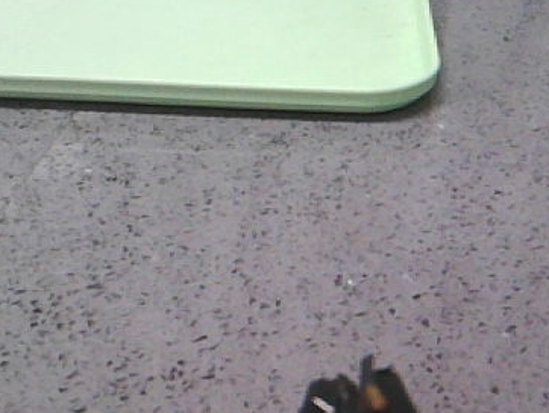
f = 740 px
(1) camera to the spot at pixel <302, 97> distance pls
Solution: 11.7 in
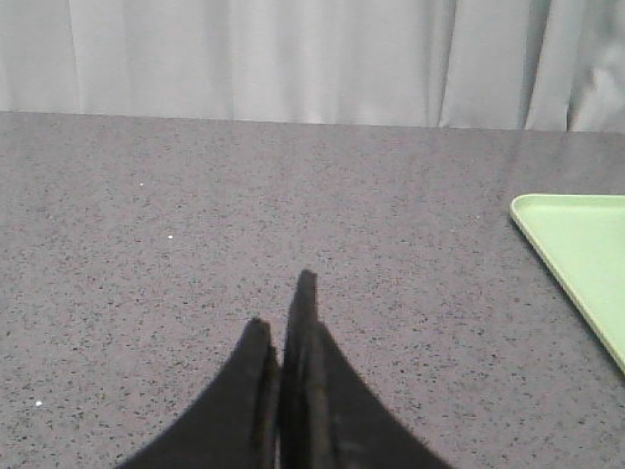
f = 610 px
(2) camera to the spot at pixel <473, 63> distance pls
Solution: 28.9 in
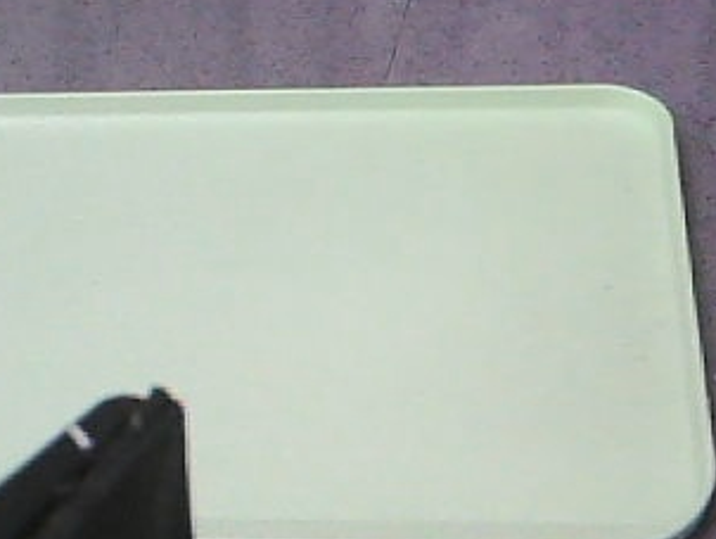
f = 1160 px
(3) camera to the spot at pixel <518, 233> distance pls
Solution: 19.0 in
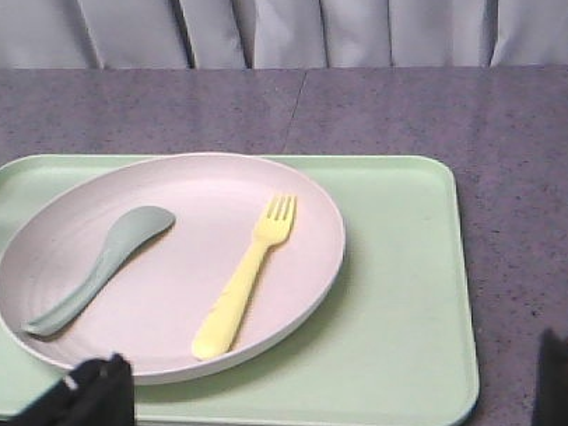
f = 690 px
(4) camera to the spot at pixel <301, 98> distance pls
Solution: 26.7 in
